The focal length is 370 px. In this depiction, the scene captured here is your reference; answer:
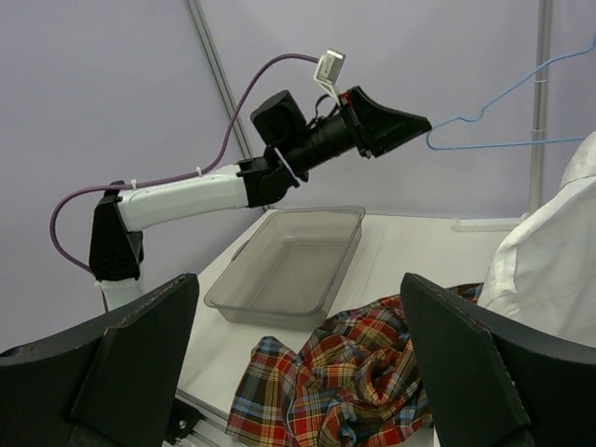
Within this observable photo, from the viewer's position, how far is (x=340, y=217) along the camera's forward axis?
3.530 feet

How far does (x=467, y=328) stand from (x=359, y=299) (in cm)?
77.3

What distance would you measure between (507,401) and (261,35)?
110.8 centimetres

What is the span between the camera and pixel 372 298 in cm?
83.2

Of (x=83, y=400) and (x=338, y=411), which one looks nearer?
(x=83, y=400)

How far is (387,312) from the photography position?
0.73 m

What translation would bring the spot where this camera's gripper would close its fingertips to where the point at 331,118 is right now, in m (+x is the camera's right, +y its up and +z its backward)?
(0.042, 0.170, -0.355)

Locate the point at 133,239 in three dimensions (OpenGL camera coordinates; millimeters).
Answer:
(-241, -18, -521)

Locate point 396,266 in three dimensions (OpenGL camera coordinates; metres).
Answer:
(0.234, -0.097, -0.901)

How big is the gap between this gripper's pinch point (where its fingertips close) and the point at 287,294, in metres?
0.79

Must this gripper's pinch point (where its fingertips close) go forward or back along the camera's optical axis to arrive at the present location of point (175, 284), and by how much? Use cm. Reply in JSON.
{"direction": "back", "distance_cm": 2.5}

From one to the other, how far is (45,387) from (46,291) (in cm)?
92.9

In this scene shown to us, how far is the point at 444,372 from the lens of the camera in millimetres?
102

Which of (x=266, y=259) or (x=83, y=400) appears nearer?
(x=83, y=400)

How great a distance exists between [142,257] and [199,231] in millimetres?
582

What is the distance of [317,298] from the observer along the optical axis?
0.88m

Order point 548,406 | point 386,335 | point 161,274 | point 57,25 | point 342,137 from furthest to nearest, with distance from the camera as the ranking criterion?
point 161,274, point 57,25, point 386,335, point 342,137, point 548,406

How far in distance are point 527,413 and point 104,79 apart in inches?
40.96

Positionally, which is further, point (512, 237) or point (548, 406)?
point (512, 237)

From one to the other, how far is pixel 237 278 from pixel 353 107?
603 millimetres

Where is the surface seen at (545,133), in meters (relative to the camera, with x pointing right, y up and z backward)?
(0.509, 0.196, -0.753)

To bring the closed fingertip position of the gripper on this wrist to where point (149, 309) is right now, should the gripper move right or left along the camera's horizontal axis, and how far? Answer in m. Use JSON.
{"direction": "left", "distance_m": 0.041}

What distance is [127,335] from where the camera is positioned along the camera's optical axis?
0.09 meters

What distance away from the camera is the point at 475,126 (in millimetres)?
861

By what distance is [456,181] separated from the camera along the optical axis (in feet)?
3.16

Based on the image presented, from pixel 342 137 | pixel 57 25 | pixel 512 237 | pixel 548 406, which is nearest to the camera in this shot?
pixel 548 406

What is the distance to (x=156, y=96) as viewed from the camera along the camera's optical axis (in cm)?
99.5
